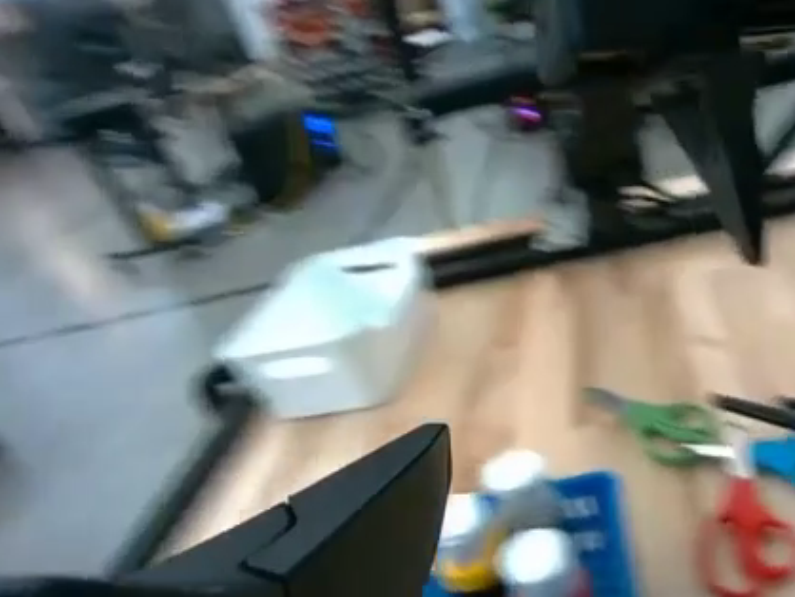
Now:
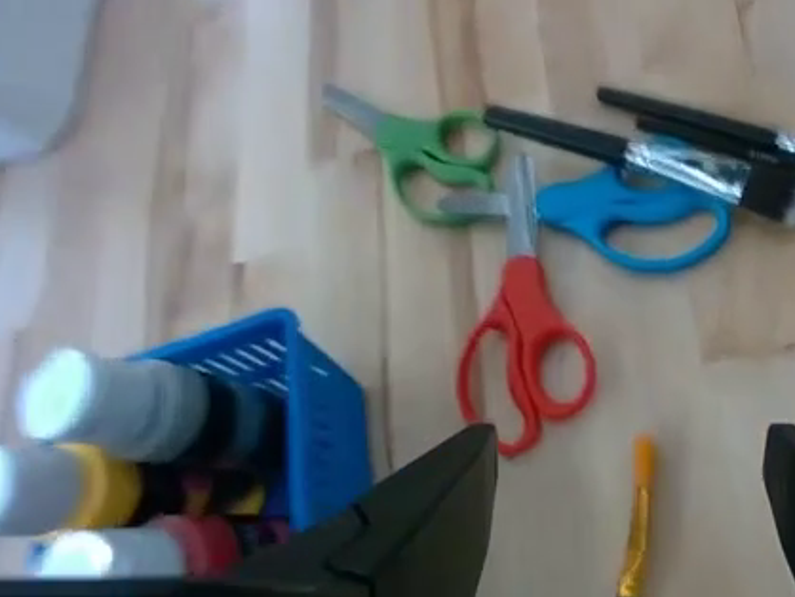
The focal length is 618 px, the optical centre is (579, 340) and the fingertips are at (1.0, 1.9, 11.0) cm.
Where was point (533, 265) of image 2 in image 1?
[751, 482]
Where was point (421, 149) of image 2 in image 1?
[659, 421]
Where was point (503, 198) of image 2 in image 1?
[723, 447]
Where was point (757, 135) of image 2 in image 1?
out of view
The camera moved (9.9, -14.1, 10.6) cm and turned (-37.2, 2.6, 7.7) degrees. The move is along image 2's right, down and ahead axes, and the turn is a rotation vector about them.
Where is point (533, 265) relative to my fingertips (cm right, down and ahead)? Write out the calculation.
In image 1: (751, 482)
Lens distortion: small
Corrected for the turn = (751, 482) rotated by (37.2, -2.6, -7.7) degrees = (722, 38)
Shift in y = 38 - 265 = -227 px
Pixels from centre = 38 - 340 = -302 px
Depth = (focal length * move down - pixels from centre * move ahead) / shift = (618 * (-14.1) - (-302) * 10.6) / (-227) = (-8713.8 - (-3201.2)) / (-227) = -5512.6 / (-227) = 24.3 cm
Right of the camera = (x - centre x) * depth / focal length = (533 - 579) * 24.3 / 618 = -1.8 cm
Down from the camera = (y - centre y) * depth / focal length = (265 - 340) * 24.3 / 618 = -2.9 cm
Offset = (right, down, depth) - fingertips = (-1.8, -2.9, 24.3) - (1.0, 1.9, 11.0) = (-2.8, -4.8, 13.3) cm
Is that point where the fingertips would close? no
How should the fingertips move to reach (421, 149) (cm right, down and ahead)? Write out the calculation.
In image 1: (659, 421)
Lens distortion: small
Corrected for the turn = (659, 421) rotated by (37.2, -2.6, -7.7) degrees = (620, -23)
Shift in x = 620 - 421 = 199 px
Pixels from centre = 620 - 579 = 41 px
Depth = (focal length * move right - pixels from centre * move ahead) / shift = (618 * 9.9 - 41 * 10.6) / 199 = (6118.2 - 434.6) / 199 = 5683.6 / 199 = 28.6 cm
Right of the camera = (x - centre x) * depth / focal length = (421 - 579) * 28.6 / 618 = -7.3 cm
Down from the camera = (y - centre y) * depth / focal length = (149 - 340) * 28.6 / 618 = -8.8 cm
Offset = (right, down, depth) - fingertips = (-7.3, -8.8, 28.6) - (1.0, 1.9, 11.0) = (-8.3, -10.7, 17.6) cm
Is that point where the fingertips would close? no
